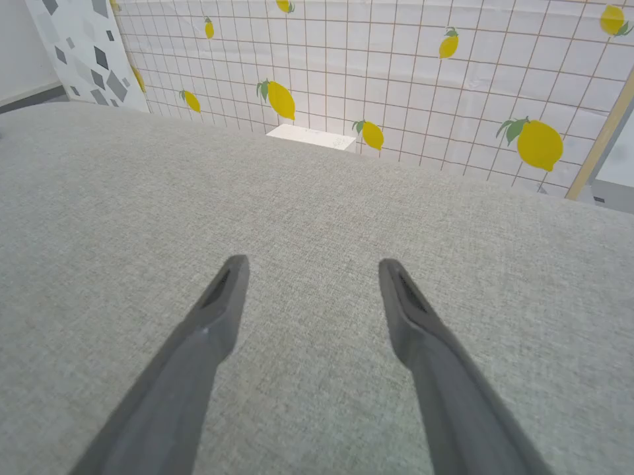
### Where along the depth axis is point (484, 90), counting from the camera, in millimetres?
631 millimetres.

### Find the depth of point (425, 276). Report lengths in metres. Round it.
0.17 metres.

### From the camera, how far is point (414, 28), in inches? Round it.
25 inches.

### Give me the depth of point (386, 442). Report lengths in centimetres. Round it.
11 centimetres.

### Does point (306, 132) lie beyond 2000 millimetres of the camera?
No.

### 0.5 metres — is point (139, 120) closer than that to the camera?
Yes.

